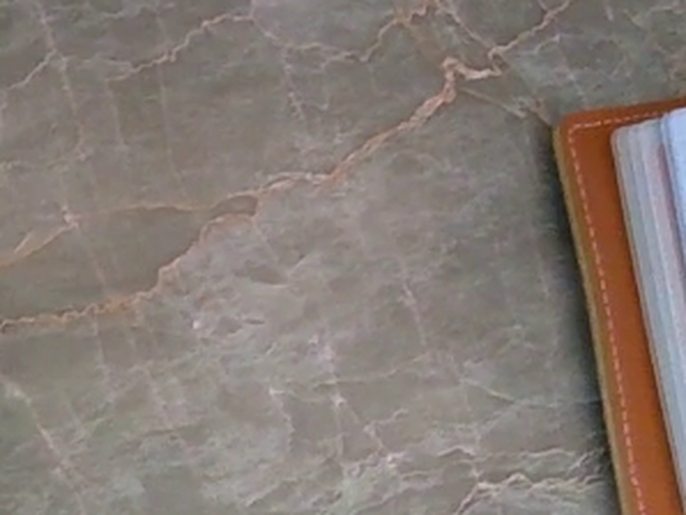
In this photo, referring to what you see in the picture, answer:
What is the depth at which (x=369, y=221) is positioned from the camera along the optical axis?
192 mm

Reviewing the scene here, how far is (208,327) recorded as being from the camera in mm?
176

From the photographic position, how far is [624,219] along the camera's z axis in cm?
20.8

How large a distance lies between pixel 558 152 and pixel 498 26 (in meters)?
0.03

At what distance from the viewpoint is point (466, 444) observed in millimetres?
198

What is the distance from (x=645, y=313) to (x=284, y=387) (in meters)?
0.08

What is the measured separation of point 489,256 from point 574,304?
0.03 metres

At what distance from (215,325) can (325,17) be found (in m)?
0.07

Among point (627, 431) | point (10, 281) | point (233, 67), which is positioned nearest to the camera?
point (10, 281)

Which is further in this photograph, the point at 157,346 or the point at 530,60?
the point at 530,60

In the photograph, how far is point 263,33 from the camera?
186mm

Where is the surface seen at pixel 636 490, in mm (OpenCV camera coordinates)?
(65, 52, 206)

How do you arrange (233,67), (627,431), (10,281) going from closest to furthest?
(10,281) → (233,67) → (627,431)

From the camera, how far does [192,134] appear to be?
7.00 inches

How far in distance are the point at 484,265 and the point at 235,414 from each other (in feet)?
0.21

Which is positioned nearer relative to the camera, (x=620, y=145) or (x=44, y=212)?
(x=44, y=212)

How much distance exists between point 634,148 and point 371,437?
0.276 ft

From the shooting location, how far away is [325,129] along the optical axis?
190 mm

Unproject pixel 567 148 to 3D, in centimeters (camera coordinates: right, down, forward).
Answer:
(4.8, -2.3, 20.5)

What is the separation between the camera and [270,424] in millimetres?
179

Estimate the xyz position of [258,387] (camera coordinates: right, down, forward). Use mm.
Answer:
(-17, 26, 179)

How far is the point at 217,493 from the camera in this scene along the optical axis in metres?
0.17

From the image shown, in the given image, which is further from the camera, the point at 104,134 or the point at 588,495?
the point at 588,495
